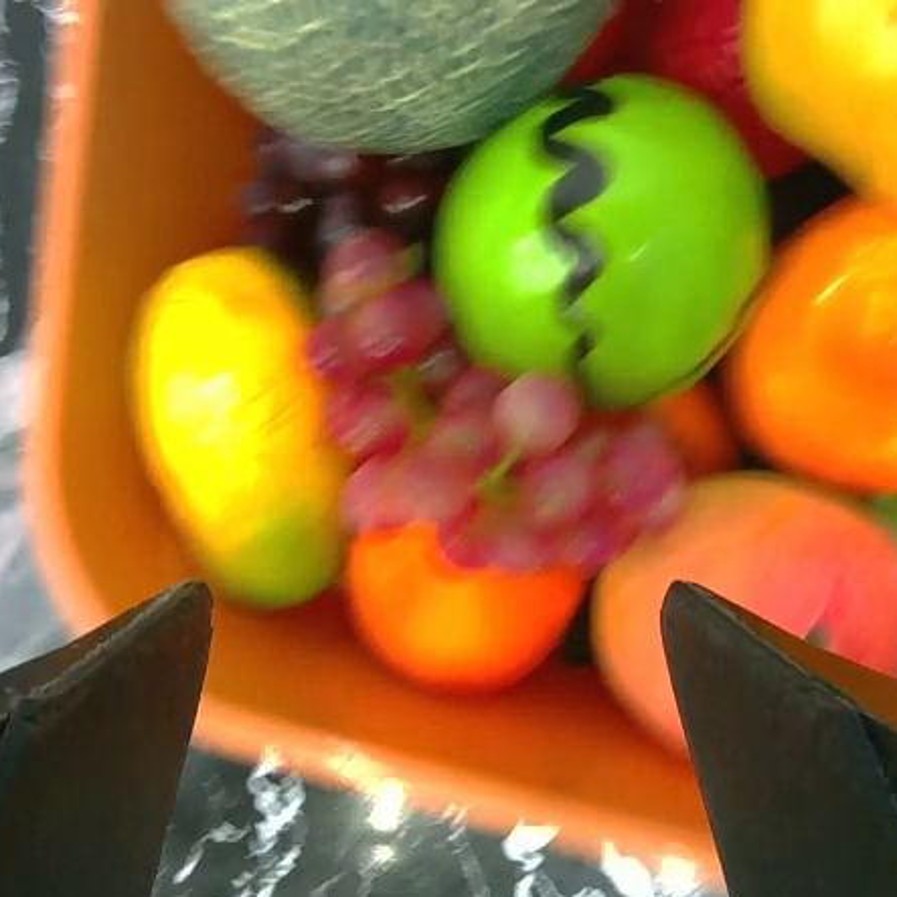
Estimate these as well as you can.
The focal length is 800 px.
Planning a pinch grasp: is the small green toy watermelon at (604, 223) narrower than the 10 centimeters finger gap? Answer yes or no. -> yes
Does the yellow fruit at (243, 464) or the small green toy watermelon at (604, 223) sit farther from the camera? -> the yellow fruit
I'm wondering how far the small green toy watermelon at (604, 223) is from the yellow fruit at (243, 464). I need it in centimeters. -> 11.6 centimeters
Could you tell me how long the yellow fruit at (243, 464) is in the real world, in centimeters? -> 10.6 centimeters
